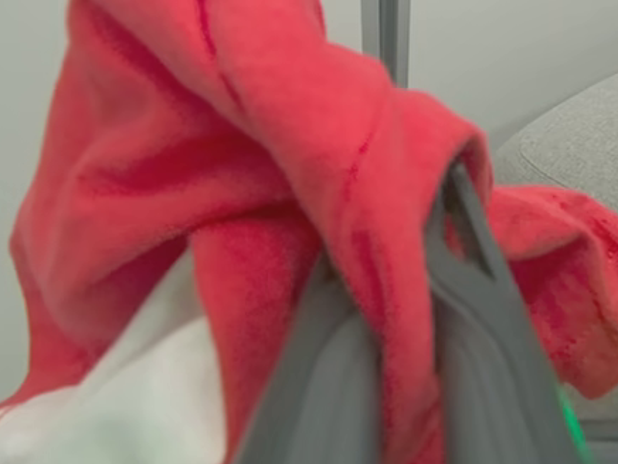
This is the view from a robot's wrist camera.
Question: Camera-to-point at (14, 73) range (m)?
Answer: 0.528 m

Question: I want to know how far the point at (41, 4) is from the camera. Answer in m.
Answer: 0.514 m

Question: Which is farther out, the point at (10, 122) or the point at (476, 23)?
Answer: the point at (476, 23)

